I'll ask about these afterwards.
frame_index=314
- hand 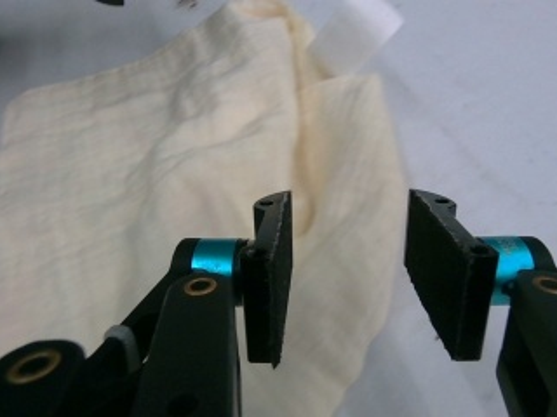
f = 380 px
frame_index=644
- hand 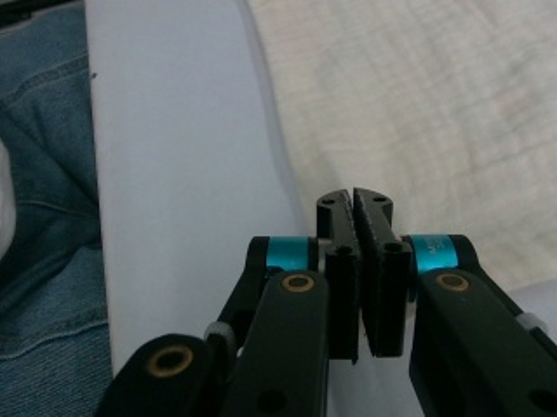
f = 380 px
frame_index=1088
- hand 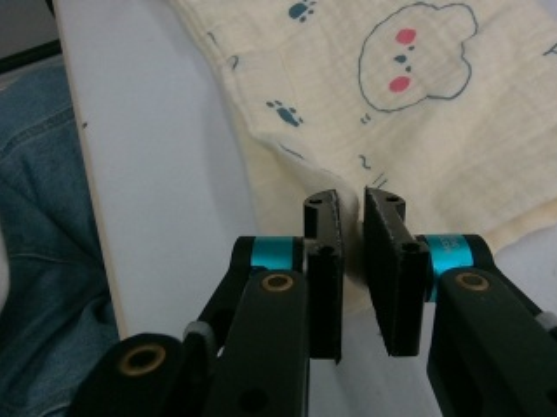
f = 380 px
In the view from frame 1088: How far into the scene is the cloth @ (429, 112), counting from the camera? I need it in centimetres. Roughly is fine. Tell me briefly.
Depth: 15 cm.
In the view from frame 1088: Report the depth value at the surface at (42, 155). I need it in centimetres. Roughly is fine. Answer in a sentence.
It's 31 cm away.
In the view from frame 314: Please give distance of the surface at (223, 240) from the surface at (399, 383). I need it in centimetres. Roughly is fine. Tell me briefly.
About 11 cm apart.
